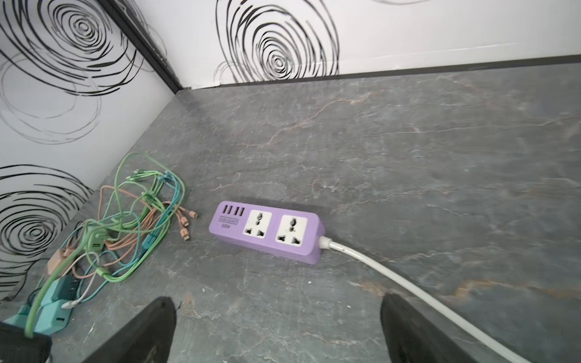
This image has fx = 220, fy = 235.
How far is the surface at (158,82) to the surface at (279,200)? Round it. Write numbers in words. Sixty-six centimetres.
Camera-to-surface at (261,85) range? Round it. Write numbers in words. Fifty-three centimetres.
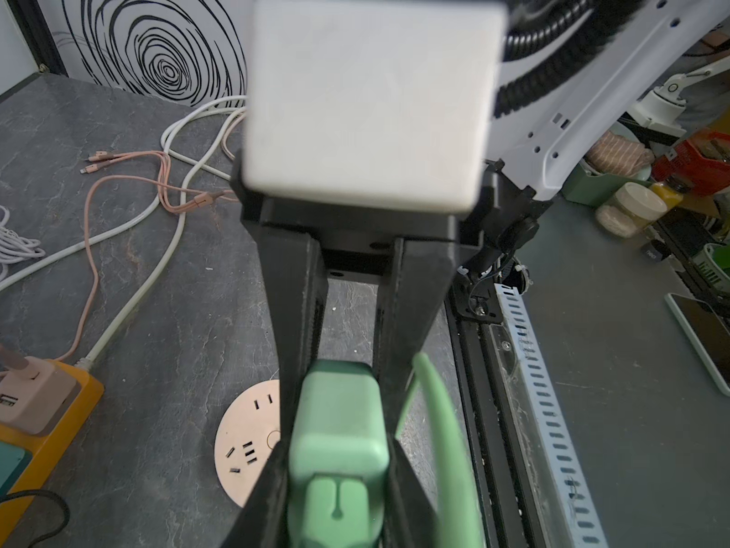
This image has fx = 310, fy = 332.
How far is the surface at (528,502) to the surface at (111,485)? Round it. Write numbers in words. Thirty-nine centimetres.
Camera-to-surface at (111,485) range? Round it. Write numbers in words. Twenty-three centimetres.
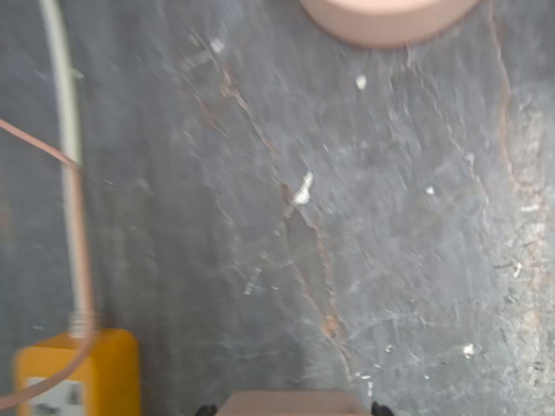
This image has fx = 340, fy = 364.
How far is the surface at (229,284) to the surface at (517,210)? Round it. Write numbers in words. Fourteen centimetres.
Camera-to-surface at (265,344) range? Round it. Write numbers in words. Seventeen centimetres.
